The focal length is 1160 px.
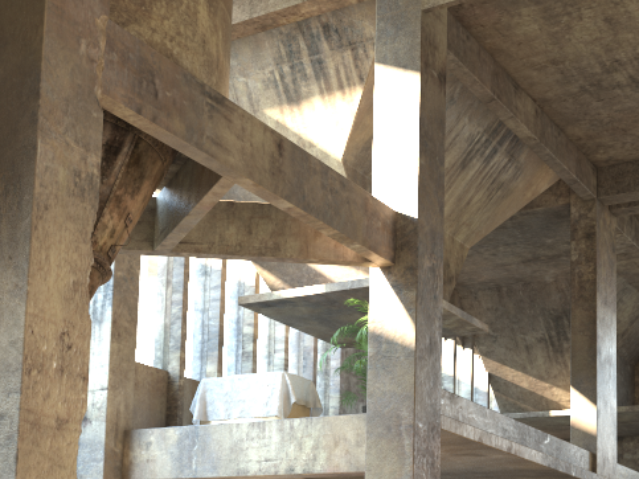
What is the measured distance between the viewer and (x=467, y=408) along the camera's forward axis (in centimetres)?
1525

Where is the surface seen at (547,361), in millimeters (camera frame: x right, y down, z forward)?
(5073, 2762, 26614)

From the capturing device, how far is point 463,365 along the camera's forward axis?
87.4 feet

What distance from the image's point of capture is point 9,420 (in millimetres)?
7020

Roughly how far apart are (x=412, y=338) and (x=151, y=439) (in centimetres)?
417

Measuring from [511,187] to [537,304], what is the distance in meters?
6.44

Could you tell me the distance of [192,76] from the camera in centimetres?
1079

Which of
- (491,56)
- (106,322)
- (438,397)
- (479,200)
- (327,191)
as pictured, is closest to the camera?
(327,191)

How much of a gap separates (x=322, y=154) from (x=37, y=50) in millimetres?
9168

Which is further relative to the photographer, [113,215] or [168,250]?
[168,250]

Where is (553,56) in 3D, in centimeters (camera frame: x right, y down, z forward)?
(318, -244, 1718)

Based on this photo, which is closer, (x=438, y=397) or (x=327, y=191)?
(x=327, y=191)

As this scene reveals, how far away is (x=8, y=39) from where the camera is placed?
26.0ft

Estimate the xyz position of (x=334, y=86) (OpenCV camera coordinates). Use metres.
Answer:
(0.17, -2.00, 16.32)

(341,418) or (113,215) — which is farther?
(341,418)

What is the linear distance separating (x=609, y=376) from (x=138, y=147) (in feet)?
39.1

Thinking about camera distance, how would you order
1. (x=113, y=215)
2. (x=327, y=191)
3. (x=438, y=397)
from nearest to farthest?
(x=113, y=215) → (x=327, y=191) → (x=438, y=397)

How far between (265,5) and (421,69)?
2.66 m

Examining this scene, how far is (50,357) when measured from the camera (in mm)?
7317

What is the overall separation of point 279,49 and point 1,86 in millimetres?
8867

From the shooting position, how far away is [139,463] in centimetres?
1551

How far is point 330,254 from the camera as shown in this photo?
45.3 ft

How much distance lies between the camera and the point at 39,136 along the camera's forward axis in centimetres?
756
